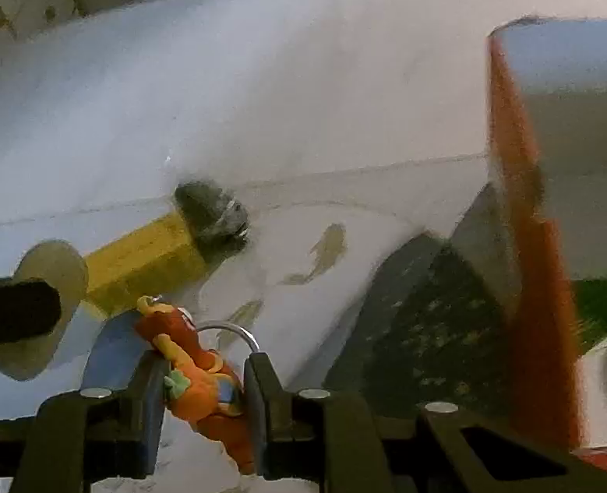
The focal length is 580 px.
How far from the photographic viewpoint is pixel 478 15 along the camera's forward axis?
45.4cm

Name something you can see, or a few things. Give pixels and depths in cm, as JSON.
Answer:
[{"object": "small orange figure keychain", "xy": [200, 378], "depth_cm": 13.8}]

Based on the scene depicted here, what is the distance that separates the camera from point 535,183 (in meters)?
0.220

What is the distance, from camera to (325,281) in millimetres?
334

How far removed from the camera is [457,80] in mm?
411

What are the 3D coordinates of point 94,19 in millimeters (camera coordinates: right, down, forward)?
(-230, -259, 597)

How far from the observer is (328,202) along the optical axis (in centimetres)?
36.9

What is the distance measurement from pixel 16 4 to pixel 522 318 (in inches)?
42.69

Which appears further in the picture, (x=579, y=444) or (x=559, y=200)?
(x=559, y=200)

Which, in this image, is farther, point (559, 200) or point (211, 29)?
point (211, 29)

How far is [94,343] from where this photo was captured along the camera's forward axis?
0.337 meters

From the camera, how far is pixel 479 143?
0.371 m

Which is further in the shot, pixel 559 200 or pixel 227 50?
pixel 227 50

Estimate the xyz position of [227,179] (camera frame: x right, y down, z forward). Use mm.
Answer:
(-52, -46, 400)

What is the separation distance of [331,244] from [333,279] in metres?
0.024

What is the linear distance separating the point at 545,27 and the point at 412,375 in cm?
18.8

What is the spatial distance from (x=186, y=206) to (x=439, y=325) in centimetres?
16.6

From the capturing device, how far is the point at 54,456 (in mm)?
73
